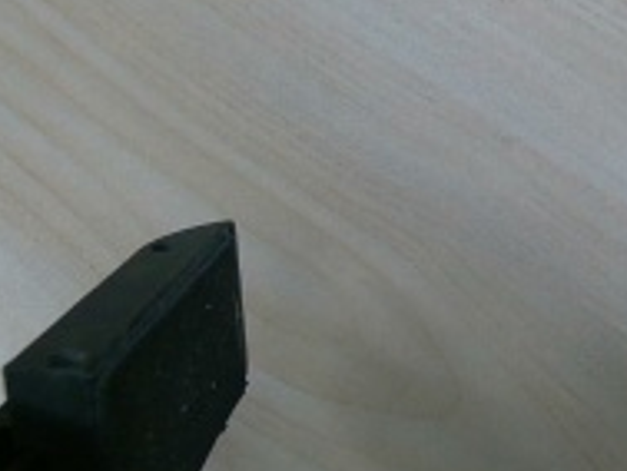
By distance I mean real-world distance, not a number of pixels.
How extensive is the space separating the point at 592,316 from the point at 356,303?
0.140 feet

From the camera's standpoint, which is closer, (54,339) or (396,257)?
(54,339)

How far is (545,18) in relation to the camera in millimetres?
138

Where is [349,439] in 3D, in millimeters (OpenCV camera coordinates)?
(7, 35, 126)

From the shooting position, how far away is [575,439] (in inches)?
4.72

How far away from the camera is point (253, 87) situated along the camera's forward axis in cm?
14.4

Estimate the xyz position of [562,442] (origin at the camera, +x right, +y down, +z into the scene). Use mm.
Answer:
(43, 36, 120)

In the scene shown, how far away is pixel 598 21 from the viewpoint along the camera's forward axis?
0.447 feet

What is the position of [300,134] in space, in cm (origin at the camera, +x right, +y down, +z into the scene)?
(-0.2, -1.9, 14.0)

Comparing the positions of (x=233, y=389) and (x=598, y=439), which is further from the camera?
(x=598, y=439)

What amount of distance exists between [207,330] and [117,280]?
0.039ft

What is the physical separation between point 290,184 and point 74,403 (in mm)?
76

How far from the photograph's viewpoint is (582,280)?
0.412 feet

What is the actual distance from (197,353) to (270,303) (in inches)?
1.89

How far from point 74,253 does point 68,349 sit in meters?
0.07

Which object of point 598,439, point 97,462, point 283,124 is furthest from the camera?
point 283,124

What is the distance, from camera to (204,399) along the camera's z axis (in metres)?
0.09

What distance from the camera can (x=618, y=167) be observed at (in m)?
0.13

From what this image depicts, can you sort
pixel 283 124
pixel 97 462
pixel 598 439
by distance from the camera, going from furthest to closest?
pixel 283 124 → pixel 598 439 → pixel 97 462

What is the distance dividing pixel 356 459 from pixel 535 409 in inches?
1.26

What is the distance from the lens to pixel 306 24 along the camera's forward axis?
0.14 metres

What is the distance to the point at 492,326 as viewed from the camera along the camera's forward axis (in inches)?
4.98
